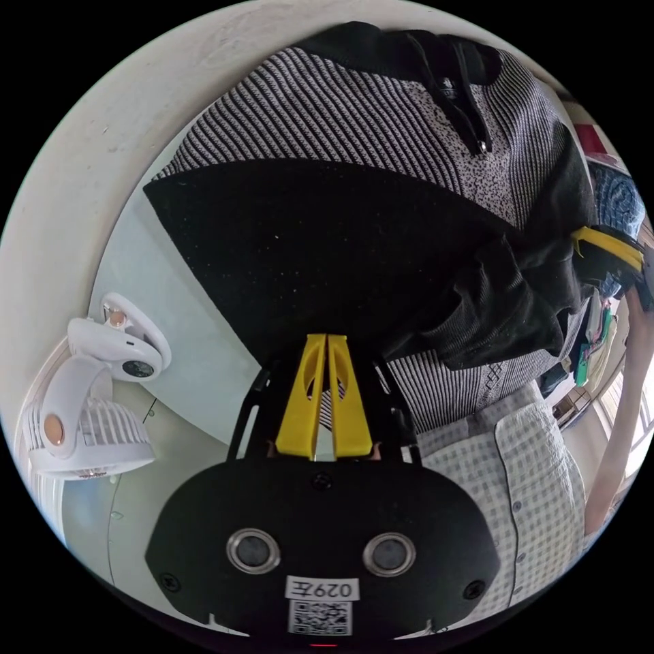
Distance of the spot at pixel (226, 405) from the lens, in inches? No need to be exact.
11 inches.
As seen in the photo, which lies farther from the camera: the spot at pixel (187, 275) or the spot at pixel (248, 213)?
The spot at pixel (187, 275).
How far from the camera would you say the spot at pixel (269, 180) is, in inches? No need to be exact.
4 inches.
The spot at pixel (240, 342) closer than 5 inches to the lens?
No.
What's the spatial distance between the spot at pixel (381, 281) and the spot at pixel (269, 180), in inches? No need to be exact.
4 inches.
